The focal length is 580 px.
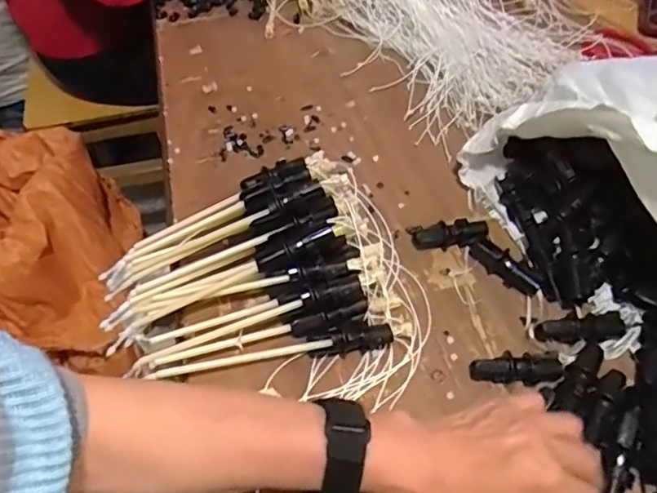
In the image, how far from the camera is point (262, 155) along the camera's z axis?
60.2cm

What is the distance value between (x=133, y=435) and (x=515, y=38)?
60.8 centimetres

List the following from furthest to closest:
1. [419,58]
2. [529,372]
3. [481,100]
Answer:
[419,58], [481,100], [529,372]

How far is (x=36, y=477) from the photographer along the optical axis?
260 mm

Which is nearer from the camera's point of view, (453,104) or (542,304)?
(542,304)

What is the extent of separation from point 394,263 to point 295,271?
0.10 metres

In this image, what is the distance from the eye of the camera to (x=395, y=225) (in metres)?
0.55

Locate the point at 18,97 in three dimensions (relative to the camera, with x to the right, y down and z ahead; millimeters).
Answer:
(-668, -321, 1238)

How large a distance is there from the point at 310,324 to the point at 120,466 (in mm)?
202

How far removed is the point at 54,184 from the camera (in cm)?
79.9

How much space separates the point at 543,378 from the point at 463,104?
1.016 ft

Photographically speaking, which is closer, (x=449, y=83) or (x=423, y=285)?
(x=423, y=285)

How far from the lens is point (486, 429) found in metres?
0.35

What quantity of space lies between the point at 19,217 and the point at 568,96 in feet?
2.23

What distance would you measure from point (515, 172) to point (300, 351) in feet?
0.89

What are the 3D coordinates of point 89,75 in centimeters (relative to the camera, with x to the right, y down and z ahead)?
(-38.3, -27.4, 92.2)

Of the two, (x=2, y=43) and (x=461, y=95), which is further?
(x=2, y=43)

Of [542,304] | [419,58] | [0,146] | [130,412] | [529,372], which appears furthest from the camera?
[0,146]

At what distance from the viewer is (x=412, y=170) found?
578mm

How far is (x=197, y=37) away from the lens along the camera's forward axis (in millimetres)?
736

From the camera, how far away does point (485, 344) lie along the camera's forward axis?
0.47 metres

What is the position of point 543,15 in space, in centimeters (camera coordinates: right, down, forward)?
(25.9, -27.7, 69.3)

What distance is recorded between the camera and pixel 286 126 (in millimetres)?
621
